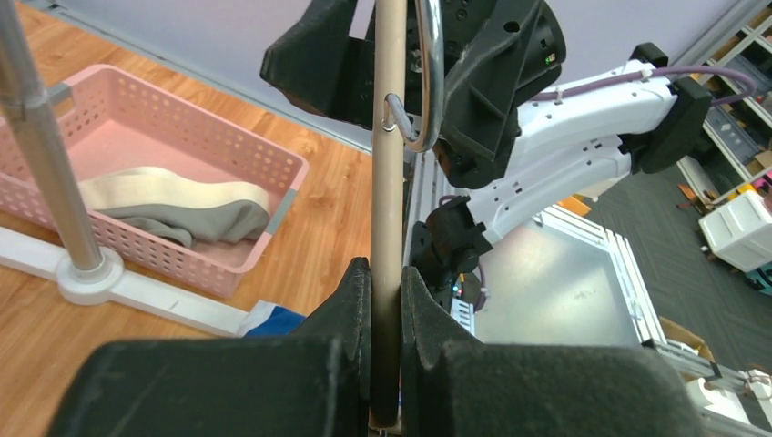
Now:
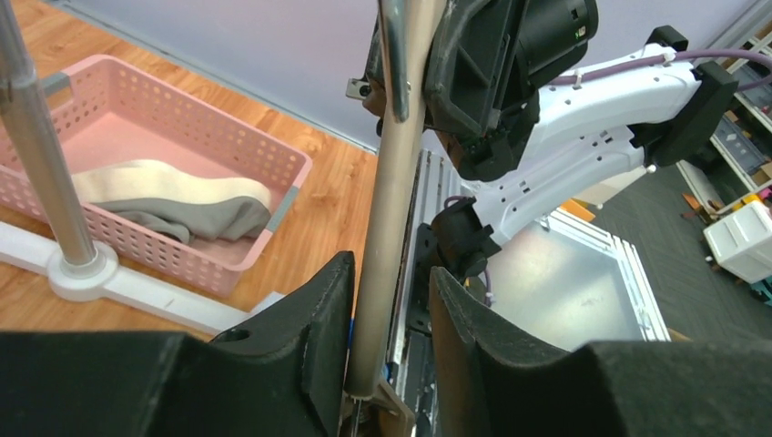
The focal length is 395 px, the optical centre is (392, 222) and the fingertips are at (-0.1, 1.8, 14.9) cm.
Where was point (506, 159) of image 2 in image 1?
[490, 170]
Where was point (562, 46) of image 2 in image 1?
[534, 71]
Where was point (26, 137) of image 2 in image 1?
[38, 152]
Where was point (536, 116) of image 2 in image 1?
[517, 130]
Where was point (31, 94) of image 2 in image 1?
[42, 113]
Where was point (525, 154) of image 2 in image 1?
[510, 164]
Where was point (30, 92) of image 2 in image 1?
[41, 112]
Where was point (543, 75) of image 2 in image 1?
[520, 95]
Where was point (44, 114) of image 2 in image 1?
[54, 131]
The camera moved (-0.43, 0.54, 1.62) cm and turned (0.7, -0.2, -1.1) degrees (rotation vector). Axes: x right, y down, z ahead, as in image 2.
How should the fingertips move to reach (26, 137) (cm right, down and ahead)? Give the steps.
Match in image 1: (38, 152)
Lens distortion: small
With the camera's turn undone = (38, 152) rotated by (-0.7, 0.2, 1.1) degrees = (43, 150)
Disparity in x = 43 - 26 = 17 px
Pixels from centre = 43 - 392 = -349 px
Depth = (focal length * move right - pixels from centre * move ahead) / disparity = (395 * (-0.43) - (-349) * 1.62) / 17 = (-169.85 - (-565.38)) / 17 = 395.53 / 17 = 23.3 cm
Right of the camera: about -22.0 cm
Down from the camera: about -5.1 cm
From the fingertips = (right, down, depth) - fingertips = (-22.0, -5.1, 23.3) - (-0.1, 1.8, 14.9) = (-21.9, -6.9, 8.4) cm
Between the fingers? no
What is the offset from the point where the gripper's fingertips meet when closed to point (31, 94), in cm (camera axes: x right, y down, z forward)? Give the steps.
Match in image 1: (42, 113)
Lens distortion: small
With the camera's turn undone = (42, 113) rotated by (-0.7, 0.2, 1.1) degrees = (48, 112)
Disparity in y = 112 - 94 = 18 px
Pixels from centre = 112 - 222 = -110 px
Depth = (focal length * move down - pixels from centre * move ahead) / disparity = (395 * 0.54 - (-110) * 1.62) / 18 = (213.3 - (-178.2)) / 18 = 391.5 / 18 = 21.8 cm
Right of the camera: about -20.3 cm
Down from the camera: about -7.2 cm
From the fingertips = (right, down, depth) - fingertips = (-20.3, -7.2, 21.8) - (-0.1, 1.8, 14.9) = (-20.2, -9.0, 6.9) cm
Between the fingers? no
